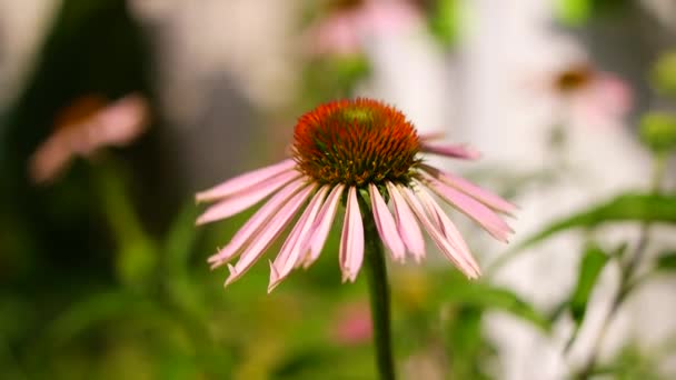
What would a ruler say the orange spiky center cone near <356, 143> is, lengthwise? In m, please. 0.034 metres
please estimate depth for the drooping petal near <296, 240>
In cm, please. 22.9 centimetres
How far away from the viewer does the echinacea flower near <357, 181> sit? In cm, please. 24.7 centimetres
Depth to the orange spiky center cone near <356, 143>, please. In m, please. 0.252 metres
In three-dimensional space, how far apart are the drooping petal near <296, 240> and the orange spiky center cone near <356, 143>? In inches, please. 1.4 inches
